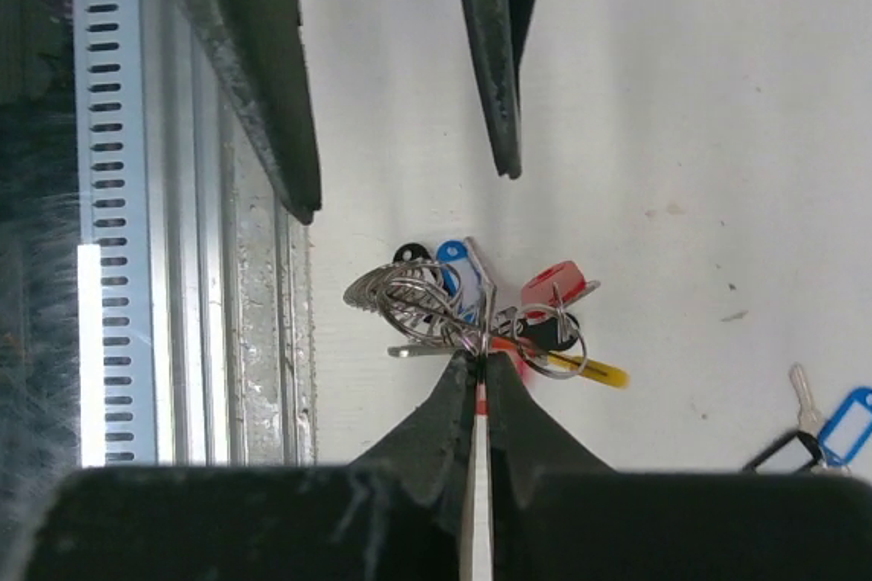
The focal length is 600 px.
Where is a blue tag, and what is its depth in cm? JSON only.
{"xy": [846, 432], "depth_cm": 32.2}
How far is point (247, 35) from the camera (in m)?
0.11
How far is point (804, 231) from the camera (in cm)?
32.6
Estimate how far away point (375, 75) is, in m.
0.33
